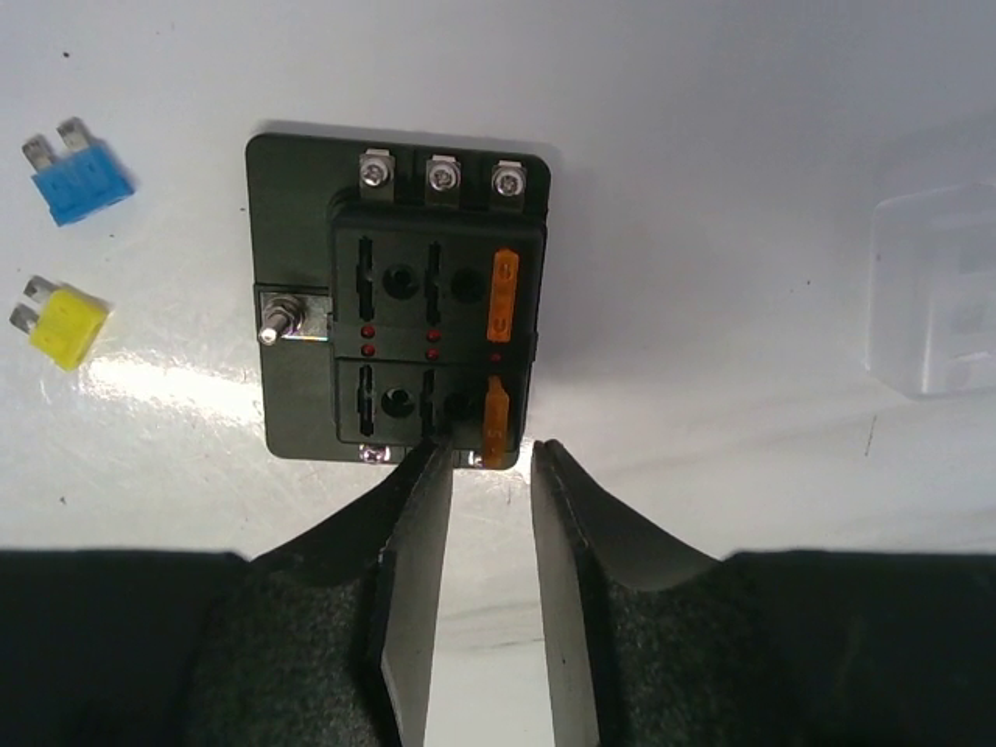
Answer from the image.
With the gripper opened to 5cm, will the yellow fuse at <64, 330> fit between the fingers?
yes
How far from the camera would you say the blue fuse at <81, 182> is? Tell me briefly.
The blue fuse at <81, 182> sits about 14.1cm away.
